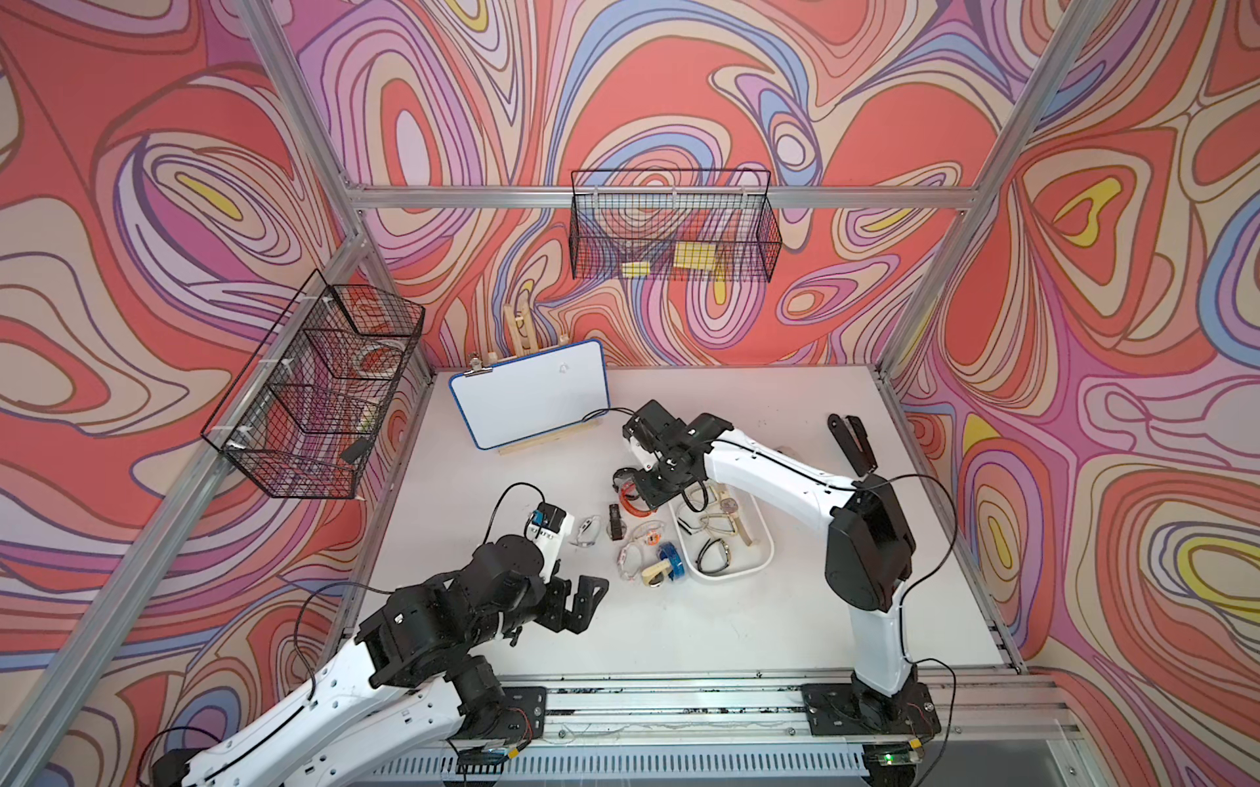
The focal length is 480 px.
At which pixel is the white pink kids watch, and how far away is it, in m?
(628, 559), 0.905 m
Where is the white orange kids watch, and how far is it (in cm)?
(653, 538), 91.9 cm
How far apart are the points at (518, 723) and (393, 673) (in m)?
0.380
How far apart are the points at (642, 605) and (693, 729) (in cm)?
20.4
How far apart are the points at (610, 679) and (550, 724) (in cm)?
11.3
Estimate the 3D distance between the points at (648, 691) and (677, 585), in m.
0.174
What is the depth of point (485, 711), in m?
0.648
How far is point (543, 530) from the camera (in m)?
0.596
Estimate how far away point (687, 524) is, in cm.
93.9
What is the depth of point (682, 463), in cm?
63.2
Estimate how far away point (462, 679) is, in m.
0.655
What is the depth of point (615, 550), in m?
0.918
